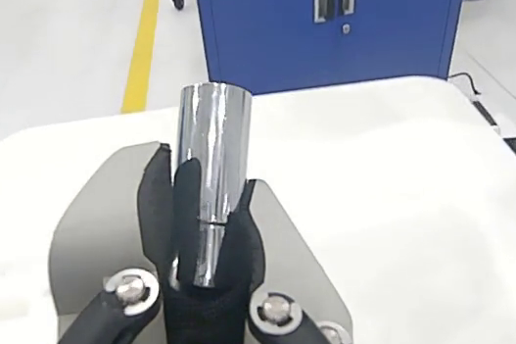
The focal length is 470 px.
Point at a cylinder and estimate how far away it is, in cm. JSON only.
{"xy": [215, 115], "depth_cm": 12.1}
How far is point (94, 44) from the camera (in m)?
2.435
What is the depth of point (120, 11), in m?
2.755
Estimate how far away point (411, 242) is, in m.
0.399
